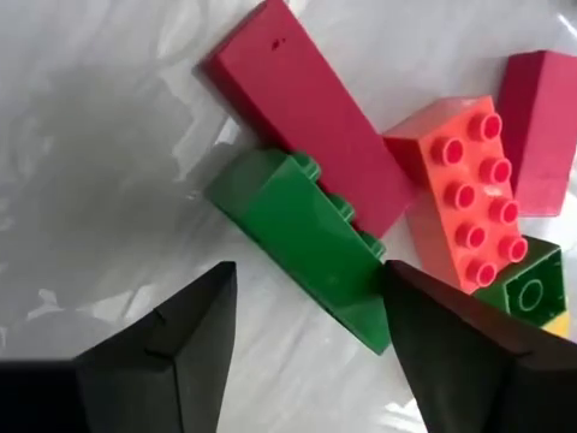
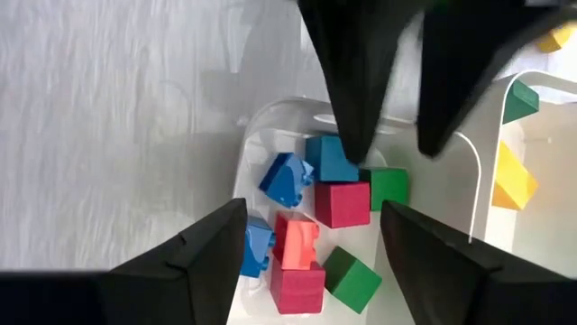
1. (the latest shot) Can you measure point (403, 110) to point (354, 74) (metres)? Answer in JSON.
{"answer_m": 0.160}
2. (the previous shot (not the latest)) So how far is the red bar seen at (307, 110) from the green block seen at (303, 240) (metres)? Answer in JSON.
{"answer_m": 0.036}
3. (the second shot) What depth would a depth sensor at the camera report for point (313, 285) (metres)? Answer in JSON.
{"answer_m": 0.197}
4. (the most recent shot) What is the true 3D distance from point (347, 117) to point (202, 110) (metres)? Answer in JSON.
{"answer_m": 0.122}
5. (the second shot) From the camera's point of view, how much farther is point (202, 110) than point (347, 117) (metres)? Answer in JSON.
{"answer_m": 0.085}
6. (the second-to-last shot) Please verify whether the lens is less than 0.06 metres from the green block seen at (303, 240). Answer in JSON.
{"answer": false}
